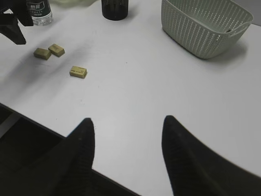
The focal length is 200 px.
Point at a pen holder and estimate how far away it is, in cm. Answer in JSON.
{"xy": [115, 9], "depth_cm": 56.0}
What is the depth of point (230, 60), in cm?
50.5
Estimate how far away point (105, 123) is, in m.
0.377
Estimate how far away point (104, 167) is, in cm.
32.9
